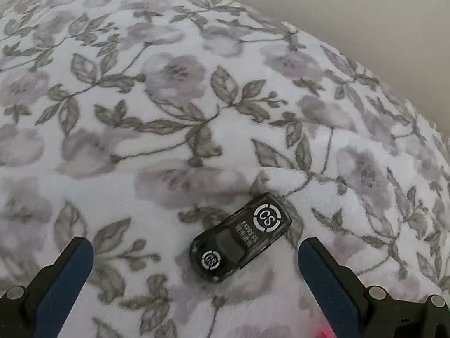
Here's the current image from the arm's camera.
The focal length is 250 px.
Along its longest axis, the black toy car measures 6.9 cm.
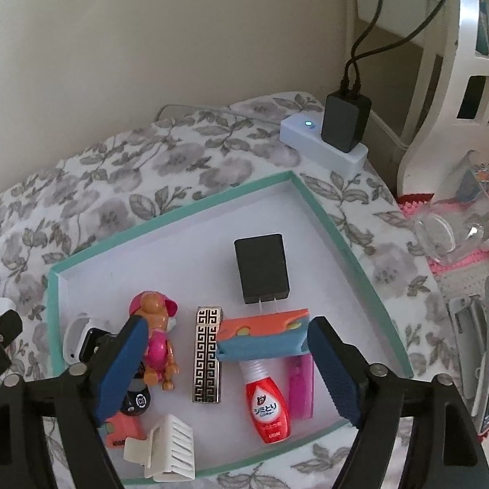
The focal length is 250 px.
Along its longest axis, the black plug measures 5.5 cm.
